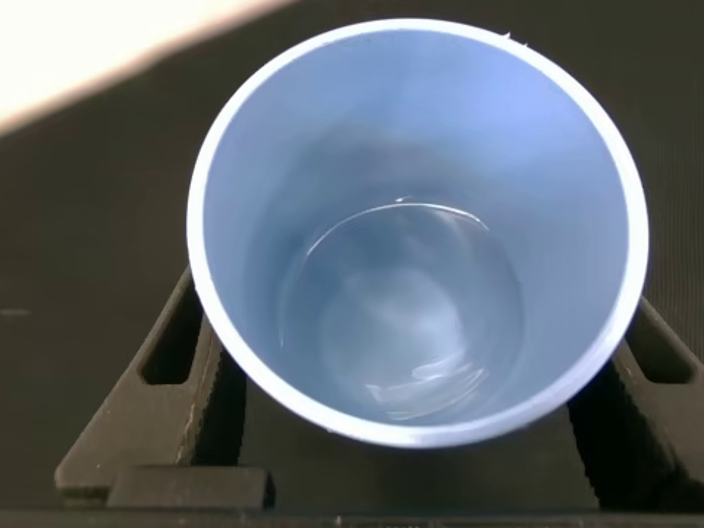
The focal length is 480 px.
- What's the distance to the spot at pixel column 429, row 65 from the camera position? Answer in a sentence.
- It's 94 mm away.
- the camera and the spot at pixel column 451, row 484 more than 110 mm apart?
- yep
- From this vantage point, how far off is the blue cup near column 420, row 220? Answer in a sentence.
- Its depth is about 131 mm.
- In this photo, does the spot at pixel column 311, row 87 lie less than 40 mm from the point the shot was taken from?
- nope
